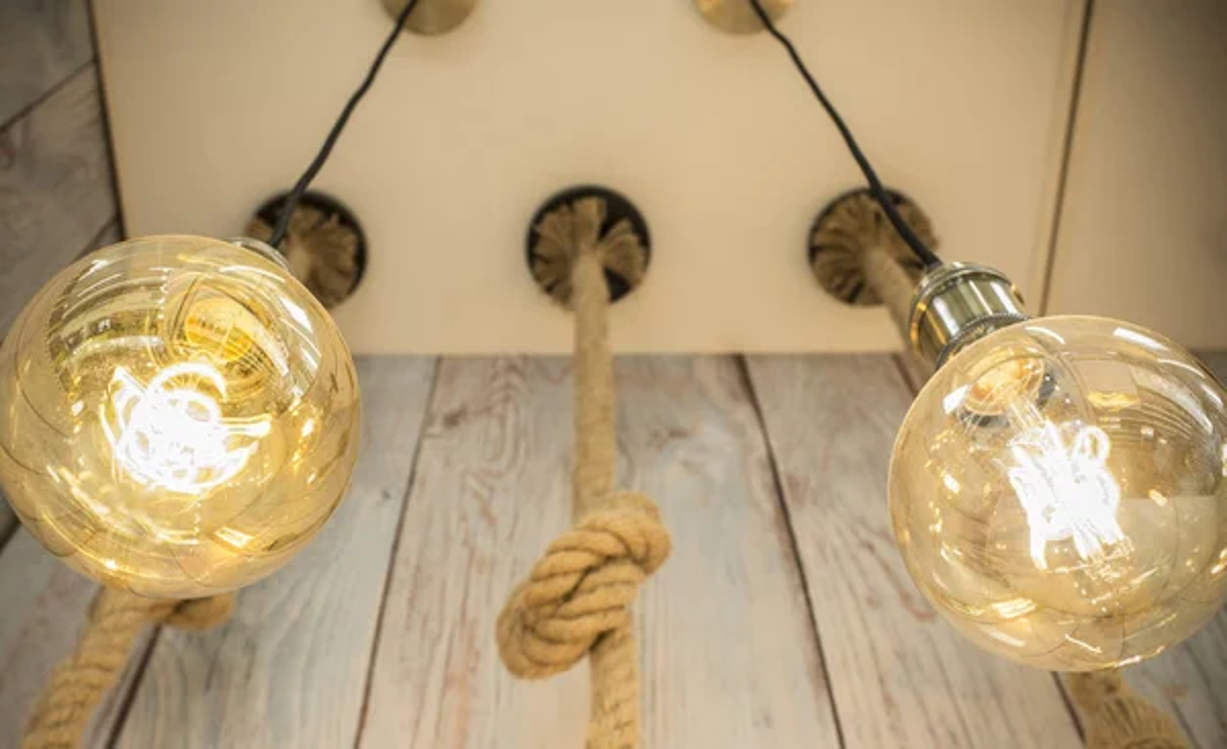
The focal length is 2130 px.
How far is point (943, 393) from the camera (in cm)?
77.9
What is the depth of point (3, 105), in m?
0.98
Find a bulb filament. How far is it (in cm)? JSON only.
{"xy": [178, 430], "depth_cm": 78.3}
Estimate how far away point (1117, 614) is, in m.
0.75
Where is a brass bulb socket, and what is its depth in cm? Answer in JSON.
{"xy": [960, 310], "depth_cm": 84.7}
